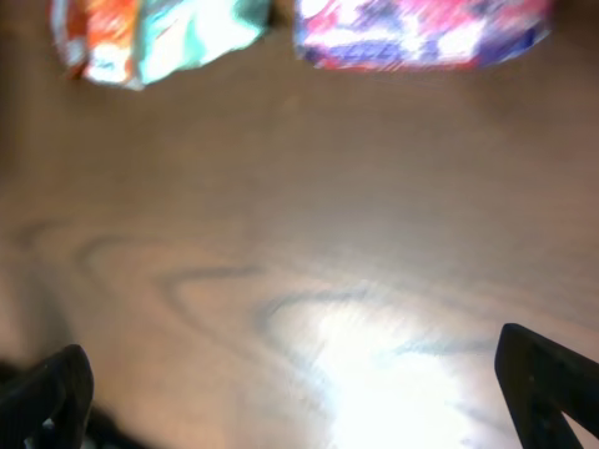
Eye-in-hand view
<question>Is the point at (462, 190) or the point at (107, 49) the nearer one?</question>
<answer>the point at (462, 190)</answer>
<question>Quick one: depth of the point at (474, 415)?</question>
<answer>26 cm</answer>
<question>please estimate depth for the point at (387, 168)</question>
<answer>27 cm</answer>
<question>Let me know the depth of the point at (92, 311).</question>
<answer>40 cm</answer>
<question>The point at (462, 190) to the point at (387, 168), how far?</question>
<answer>5 cm</answer>
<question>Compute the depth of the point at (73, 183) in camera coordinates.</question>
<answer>39 cm</answer>
